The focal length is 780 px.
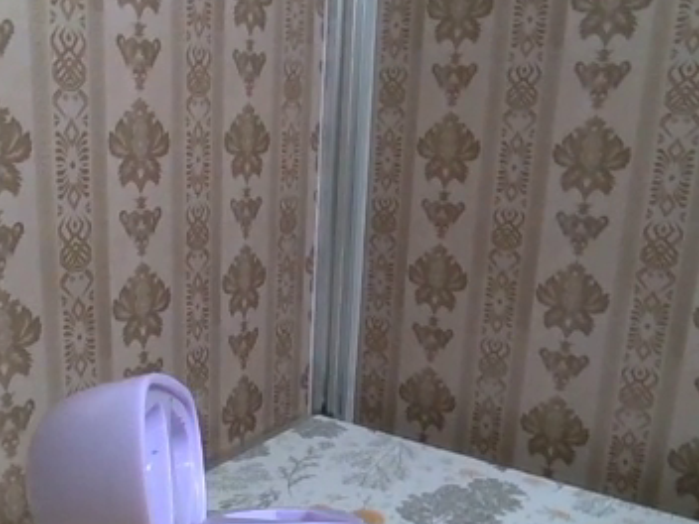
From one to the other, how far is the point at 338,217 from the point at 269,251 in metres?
0.105

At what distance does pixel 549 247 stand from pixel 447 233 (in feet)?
0.347

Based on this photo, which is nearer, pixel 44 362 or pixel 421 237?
pixel 44 362

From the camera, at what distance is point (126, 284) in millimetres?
634

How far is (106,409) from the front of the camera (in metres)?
0.079

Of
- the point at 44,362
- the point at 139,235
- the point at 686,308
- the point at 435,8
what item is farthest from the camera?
the point at 435,8

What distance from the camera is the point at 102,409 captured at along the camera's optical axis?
0.079 meters

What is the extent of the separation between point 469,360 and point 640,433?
17.9cm

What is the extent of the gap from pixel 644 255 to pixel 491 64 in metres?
0.231

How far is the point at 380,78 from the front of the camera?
84.9 cm

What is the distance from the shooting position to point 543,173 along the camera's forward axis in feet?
2.534

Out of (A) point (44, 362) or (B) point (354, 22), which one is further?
(B) point (354, 22)

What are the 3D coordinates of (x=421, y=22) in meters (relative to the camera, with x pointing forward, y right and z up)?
(0.817, 0.071, 0.239)

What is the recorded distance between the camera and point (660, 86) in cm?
71.2

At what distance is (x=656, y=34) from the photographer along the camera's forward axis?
711mm

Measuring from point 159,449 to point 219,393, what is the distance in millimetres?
691

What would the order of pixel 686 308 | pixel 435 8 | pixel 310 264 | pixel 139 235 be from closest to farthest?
pixel 139 235 < pixel 686 308 < pixel 435 8 < pixel 310 264

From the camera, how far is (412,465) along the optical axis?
0.739 meters

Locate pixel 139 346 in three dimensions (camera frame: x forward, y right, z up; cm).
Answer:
(65.6, -18.2, -7.3)

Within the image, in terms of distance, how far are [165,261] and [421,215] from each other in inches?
11.65

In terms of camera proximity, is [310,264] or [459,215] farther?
[310,264]

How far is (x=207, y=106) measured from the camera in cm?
69.5

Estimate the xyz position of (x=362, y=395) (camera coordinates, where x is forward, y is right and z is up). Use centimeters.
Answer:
(91.3, 1.4, -15.9)
